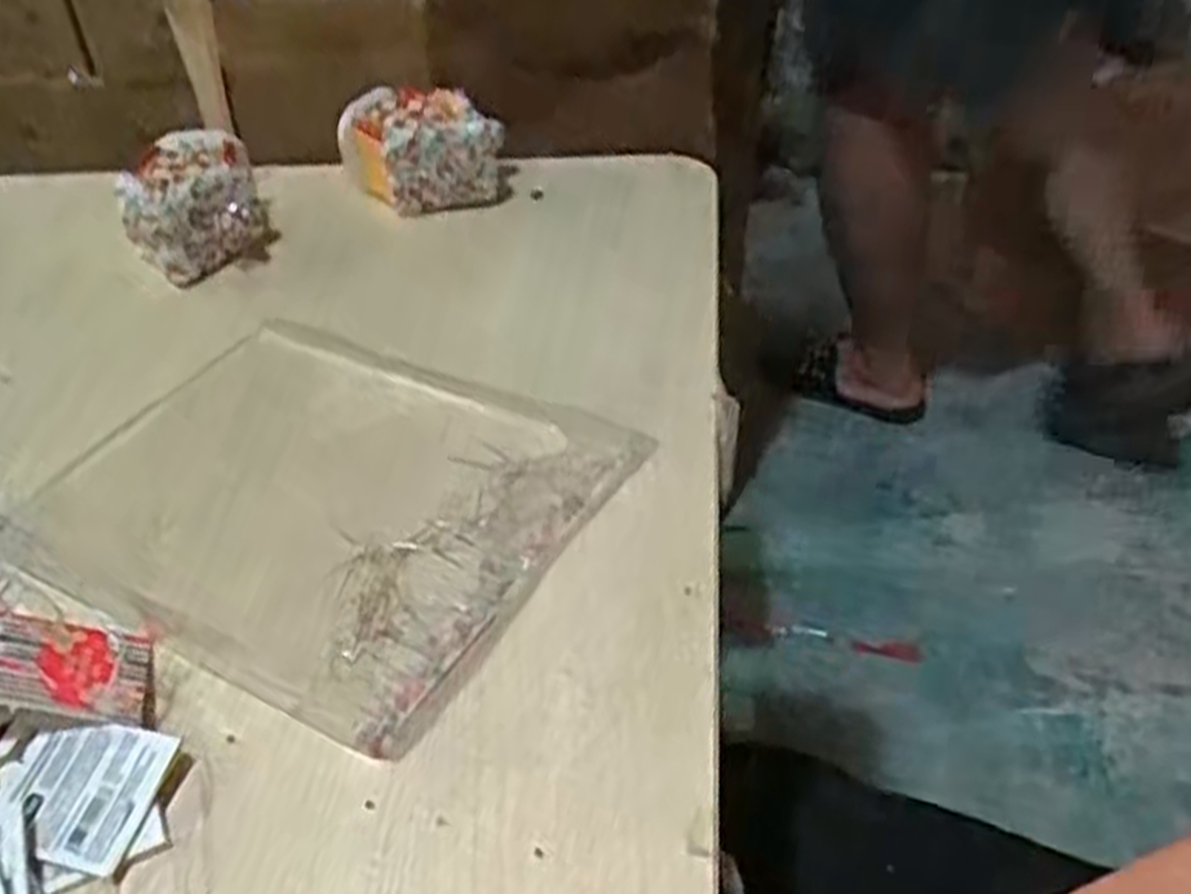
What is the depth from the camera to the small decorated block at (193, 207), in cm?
58.4
